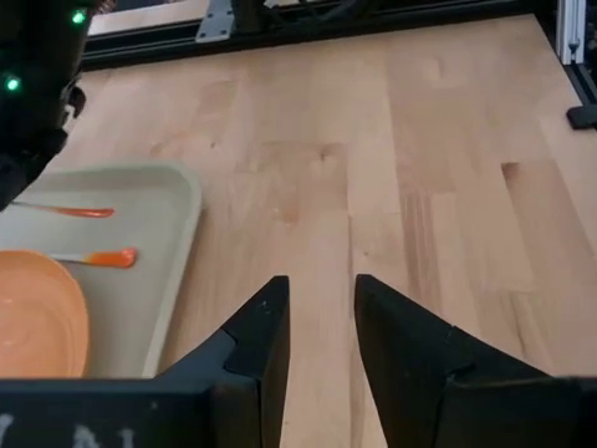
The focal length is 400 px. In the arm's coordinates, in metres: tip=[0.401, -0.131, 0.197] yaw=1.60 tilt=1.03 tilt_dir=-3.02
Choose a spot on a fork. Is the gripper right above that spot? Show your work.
Fork: at (100, 256)
Where the gripper would land: (346, 445)
Error right in the image ≈ -0.223 m
Error up in the image ≈ 0.171 m
Image right, in the arm's axes = (cos(yaw), sin(yaw)) = (cos(1.60), sin(1.60)) = (-0.029, 1.000)
Image up, in the arm's axes = (-sin(yaw), cos(yaw)) = (-1.000, -0.029)
Move = error right · image right + error up · image up = -0.223 · (-0.029, 1.000) + 0.171 · (-1.000, -0.029) = (-0.165, -0.228) m
New position = tip + move = (0.401, -0.131) + (-0.165, -0.228) = (0.236, -0.359) m
Distance to move = √((-0.165)² + (-0.228)²) = 0.281 m
Lined up (within 0.02 m)? 0.281 ≥ 0.02, so no
